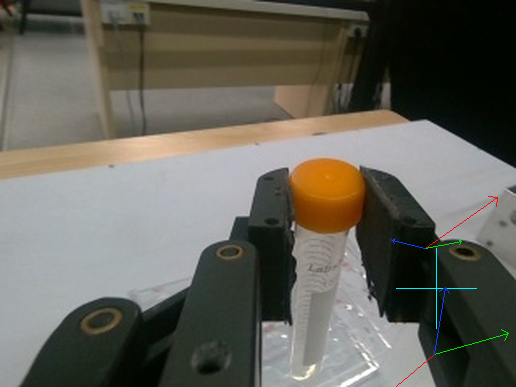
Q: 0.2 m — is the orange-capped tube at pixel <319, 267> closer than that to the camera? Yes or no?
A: yes
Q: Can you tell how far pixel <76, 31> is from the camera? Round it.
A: It's roughly 3.6 m from the lens.
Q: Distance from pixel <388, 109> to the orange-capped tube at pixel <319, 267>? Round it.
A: Straight line: 1.7 m.
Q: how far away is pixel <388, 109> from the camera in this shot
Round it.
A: About 1.6 m from the camera.
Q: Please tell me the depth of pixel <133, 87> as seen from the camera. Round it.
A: The camera is 1.5 m from pixel <133, 87>.
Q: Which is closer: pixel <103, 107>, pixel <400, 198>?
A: That would be pixel <400, 198>.
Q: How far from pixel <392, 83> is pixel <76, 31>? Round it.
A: Just about 3.3 m.
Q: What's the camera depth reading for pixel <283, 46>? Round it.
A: Close to 1.7 m.
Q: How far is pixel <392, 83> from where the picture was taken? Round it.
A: Depth: 1.6 m.
